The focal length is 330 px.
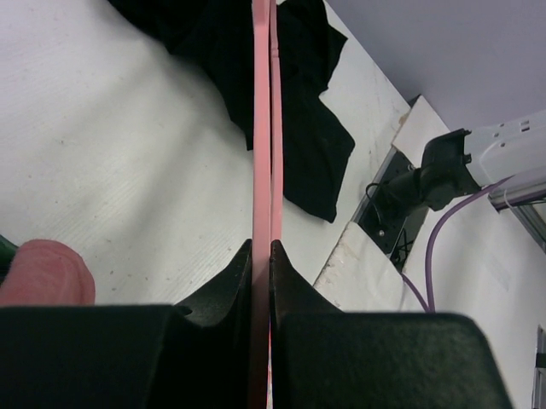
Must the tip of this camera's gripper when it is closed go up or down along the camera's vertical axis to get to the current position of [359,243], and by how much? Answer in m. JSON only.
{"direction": "down", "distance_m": 0.029}

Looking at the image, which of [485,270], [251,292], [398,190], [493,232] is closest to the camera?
[251,292]

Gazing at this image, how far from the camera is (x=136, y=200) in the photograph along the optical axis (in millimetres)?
339

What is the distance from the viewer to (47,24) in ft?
1.124

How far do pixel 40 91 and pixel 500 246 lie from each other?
0.844 m

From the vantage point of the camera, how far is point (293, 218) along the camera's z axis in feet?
1.452

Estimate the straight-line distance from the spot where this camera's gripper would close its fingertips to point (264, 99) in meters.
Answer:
0.073

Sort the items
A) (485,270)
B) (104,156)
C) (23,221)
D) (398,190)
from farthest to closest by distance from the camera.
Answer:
(485,270) > (398,190) > (104,156) > (23,221)

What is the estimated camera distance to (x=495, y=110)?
0.664 m

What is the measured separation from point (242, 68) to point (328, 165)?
6.65 inches

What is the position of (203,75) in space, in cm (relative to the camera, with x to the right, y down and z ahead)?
(-9.8, -17.2, 43.2)

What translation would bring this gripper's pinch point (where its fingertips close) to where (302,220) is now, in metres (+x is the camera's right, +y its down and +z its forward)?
(0.040, -0.007, 0.301)

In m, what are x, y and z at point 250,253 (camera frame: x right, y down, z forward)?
(-0.010, 0.017, 0.124)

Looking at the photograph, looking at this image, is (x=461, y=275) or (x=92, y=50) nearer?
(x=92, y=50)

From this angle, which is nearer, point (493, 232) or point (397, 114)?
point (397, 114)

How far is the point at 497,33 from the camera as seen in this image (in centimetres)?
58.0

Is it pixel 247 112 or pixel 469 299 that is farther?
pixel 469 299

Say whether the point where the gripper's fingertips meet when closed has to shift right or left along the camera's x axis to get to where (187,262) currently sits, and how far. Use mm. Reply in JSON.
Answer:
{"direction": "left", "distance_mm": 88}

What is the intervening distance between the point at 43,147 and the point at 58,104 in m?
0.050

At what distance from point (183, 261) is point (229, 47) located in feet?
0.852

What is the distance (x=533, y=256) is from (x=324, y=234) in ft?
2.110

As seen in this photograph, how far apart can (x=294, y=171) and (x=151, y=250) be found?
199 mm

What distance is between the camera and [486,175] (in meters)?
0.419

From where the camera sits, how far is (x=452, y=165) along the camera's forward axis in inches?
17.06

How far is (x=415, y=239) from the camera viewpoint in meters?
0.572

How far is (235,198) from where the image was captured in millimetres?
403

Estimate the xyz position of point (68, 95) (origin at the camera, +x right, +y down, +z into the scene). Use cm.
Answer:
(-21.3, -11.4, 33.3)
